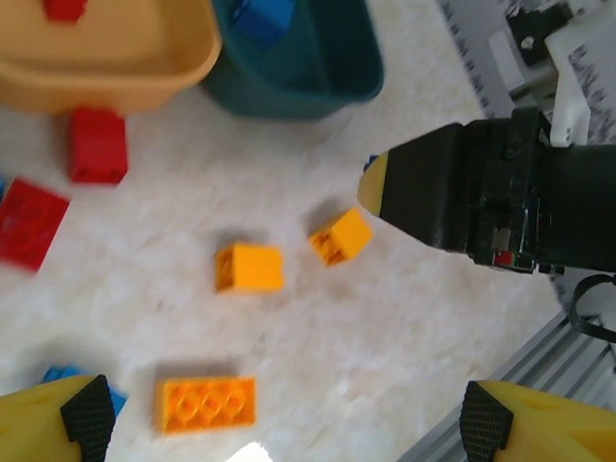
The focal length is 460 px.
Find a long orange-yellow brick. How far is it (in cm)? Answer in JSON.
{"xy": [207, 402], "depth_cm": 29.5}
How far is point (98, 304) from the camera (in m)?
0.288
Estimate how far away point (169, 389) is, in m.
0.282
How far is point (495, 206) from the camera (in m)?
0.192
